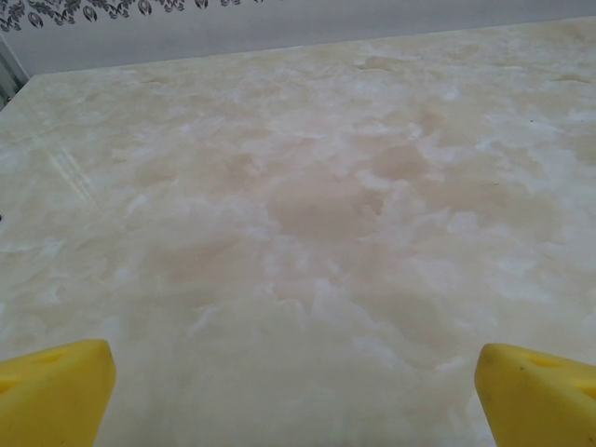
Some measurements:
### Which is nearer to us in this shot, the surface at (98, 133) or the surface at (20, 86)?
The surface at (98, 133)

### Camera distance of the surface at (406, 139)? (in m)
About 0.264 m

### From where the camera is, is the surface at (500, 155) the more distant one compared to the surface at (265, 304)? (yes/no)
Yes

